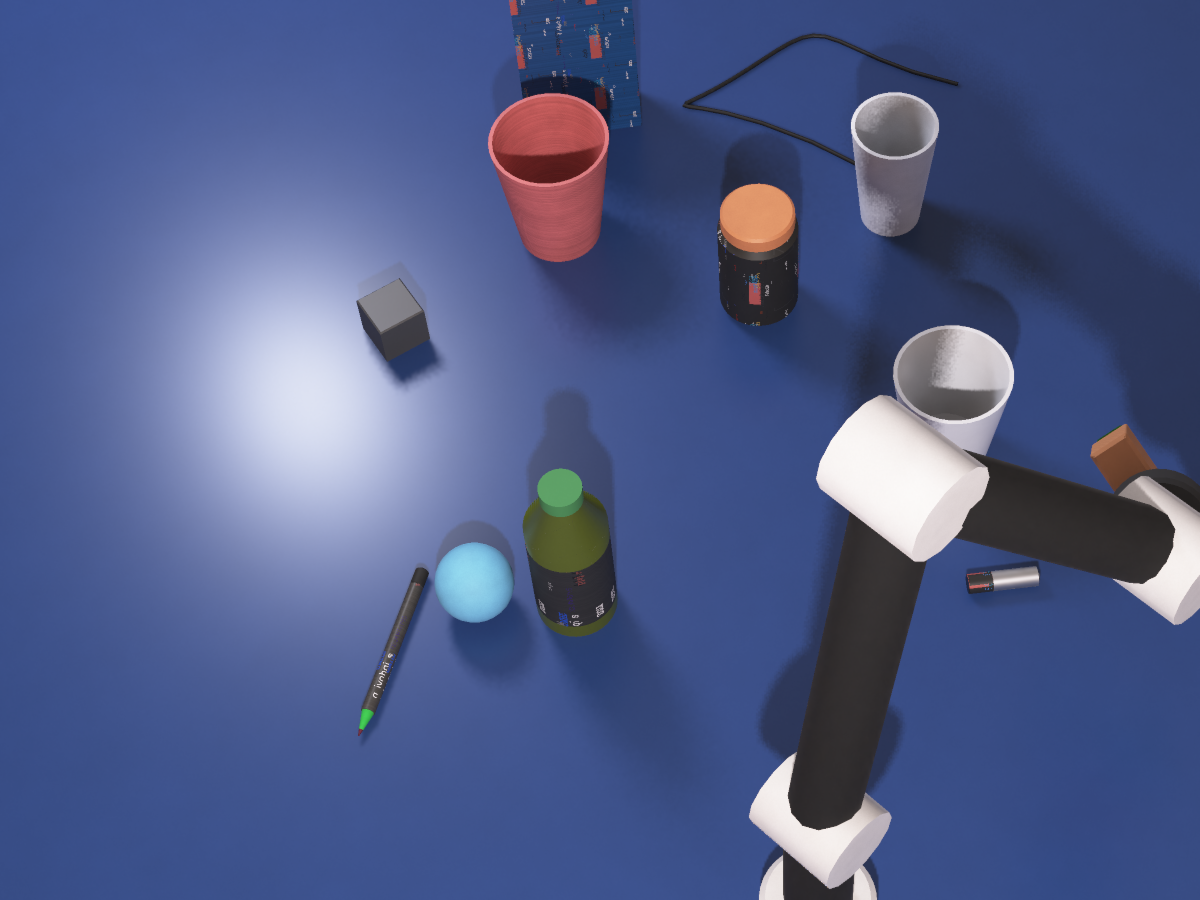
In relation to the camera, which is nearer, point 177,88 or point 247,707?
point 247,707

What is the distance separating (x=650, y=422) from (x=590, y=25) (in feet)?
1.032

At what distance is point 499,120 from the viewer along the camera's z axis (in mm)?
1823

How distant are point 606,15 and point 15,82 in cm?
53.4

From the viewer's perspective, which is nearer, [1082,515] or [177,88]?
[1082,515]

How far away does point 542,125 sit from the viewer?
1854 mm

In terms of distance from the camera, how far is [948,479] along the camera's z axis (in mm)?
1157

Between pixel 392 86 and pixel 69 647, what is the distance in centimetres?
56.1

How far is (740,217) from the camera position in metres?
1.759

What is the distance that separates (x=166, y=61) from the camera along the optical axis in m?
2.028

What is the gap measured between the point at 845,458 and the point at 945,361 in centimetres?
57.8

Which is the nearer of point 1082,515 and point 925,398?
point 1082,515

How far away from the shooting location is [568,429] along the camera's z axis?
1799mm

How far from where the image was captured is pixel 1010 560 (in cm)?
171.3

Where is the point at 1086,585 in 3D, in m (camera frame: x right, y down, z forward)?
(0.345, 0.096, 1.698)

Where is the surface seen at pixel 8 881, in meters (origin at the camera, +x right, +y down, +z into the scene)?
(-0.403, 0.294, 1.630)

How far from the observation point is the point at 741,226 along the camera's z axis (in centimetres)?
175.5
